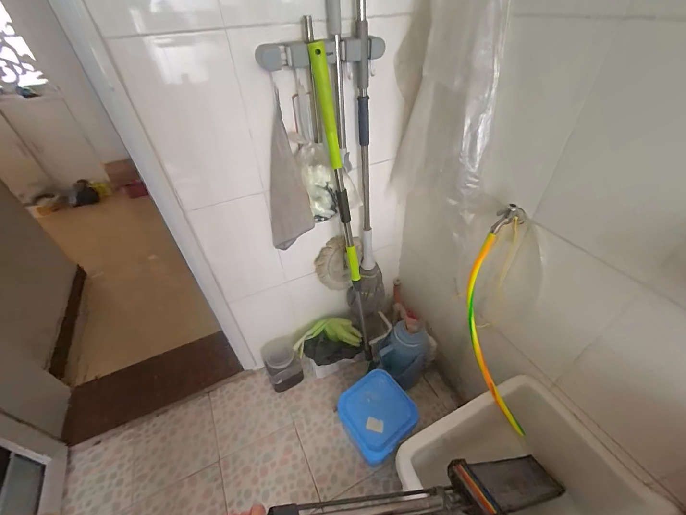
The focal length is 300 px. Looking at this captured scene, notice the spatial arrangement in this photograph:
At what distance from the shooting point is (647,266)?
0.58 m

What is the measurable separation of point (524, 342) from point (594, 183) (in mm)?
484

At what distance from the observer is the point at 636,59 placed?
0.51 m

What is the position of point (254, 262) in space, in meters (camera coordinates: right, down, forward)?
(-0.323, 0.017, 1.085)

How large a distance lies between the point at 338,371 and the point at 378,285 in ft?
1.52

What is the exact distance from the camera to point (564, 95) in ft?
2.82

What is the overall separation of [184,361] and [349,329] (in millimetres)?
820

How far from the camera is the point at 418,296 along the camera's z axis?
142.7 centimetres

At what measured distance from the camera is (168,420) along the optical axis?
1.28 metres

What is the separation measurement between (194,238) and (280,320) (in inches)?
20.34

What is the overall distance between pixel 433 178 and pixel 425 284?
624 millimetres

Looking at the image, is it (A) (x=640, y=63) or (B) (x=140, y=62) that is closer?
(A) (x=640, y=63)

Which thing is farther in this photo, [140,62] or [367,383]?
[367,383]

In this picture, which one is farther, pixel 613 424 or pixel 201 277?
pixel 201 277

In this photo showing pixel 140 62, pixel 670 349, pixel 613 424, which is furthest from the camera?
pixel 140 62

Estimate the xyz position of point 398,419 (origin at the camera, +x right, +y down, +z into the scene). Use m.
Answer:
(0.189, 0.555, 1.022)

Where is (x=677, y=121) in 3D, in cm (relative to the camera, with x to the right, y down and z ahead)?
(59.0, -24.0, 52.6)

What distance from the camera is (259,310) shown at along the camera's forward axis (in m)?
1.21

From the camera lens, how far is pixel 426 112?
88.1 cm

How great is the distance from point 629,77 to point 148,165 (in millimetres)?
1036

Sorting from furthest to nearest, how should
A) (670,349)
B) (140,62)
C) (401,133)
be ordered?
(401,133) > (140,62) > (670,349)

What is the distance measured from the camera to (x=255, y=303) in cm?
118.6

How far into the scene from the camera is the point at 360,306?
130.4 cm
